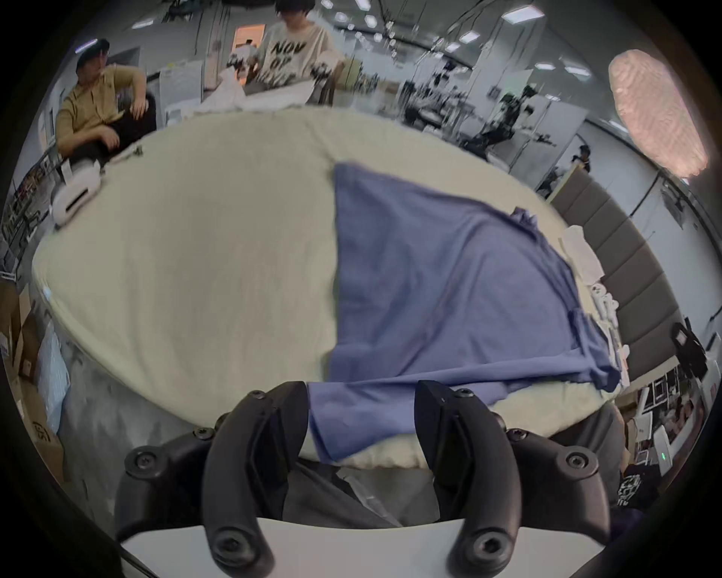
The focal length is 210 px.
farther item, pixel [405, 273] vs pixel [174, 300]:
Pixel [405, 273].
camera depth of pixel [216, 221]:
214 millimeters.
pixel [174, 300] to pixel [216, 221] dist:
114 millimeters.
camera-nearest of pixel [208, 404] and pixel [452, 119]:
Pixel [208, 404].
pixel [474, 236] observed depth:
343 millimeters.
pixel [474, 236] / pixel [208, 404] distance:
431 millimeters.
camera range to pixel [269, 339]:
163 millimeters.
